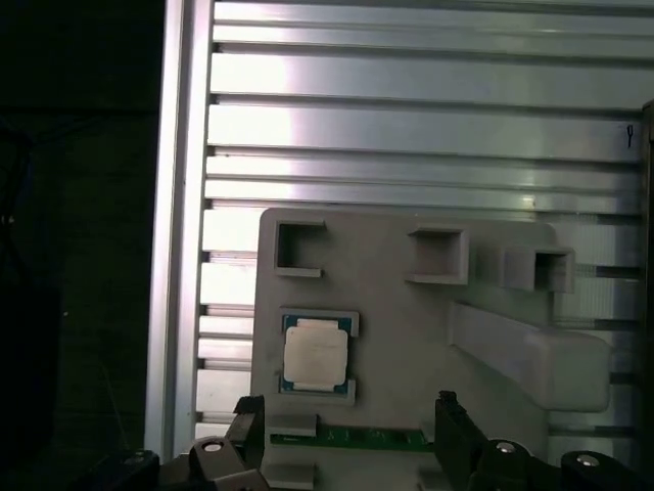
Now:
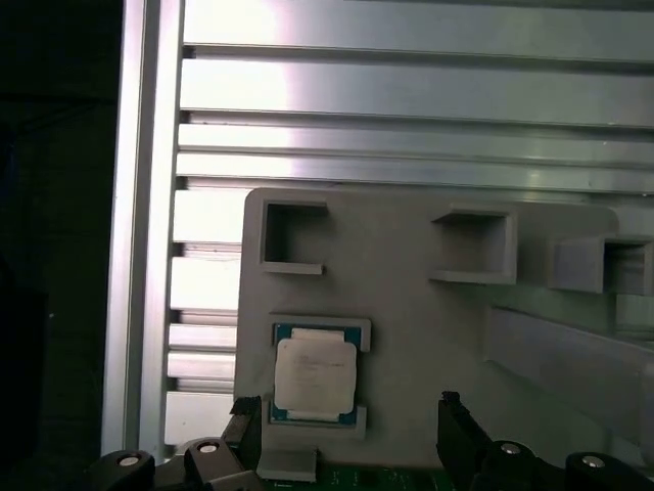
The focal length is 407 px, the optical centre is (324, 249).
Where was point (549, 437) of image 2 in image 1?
[500, 405]
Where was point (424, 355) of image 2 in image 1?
[401, 340]
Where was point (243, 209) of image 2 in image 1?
[259, 224]
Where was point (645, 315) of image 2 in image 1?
[577, 309]
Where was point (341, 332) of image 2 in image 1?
[336, 322]
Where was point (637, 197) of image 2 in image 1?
[571, 215]
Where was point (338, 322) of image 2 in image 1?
[333, 314]
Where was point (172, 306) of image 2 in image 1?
[201, 302]
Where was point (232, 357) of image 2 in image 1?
[250, 342]
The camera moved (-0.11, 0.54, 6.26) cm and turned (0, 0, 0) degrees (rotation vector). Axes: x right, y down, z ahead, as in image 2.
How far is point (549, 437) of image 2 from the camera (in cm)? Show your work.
Same point in image 1: (500, 405)
Lens distortion: small
Corrected for the turn = (500, 405) rotated by (0, 0, 0) degrees = (500, 405)
Shift in x = 500 - 549 = -49 px
Pixels from centre = 500 - 324 = 176 px
Depth = (focal length * move right - pixels from centre * move ahead) / shift = (407 * (-0.11) - 176 * 6.26) / (-49) = (-44.77 - 1101.76) / (-49) = -1146.53 / (-49) = 23.4 cm
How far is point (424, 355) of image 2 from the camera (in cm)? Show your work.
Same point in image 1: (401, 340)
Lens distortion: small
Corrected for the turn = (401, 340) rotated by (0, 0, 0) degrees = (401, 340)
Shift in x = 401 - 424 = -23 px
Pixels from centre = 401 - 324 = 77 px
Depth = (focal length * move right - pixels from centre * move ahead) / shift = (407 * (-0.11) - 77 * 6.26) / (-23) = (-44.77 - 482.02) / (-23) = -526.79 / (-23) = 22.9 cm
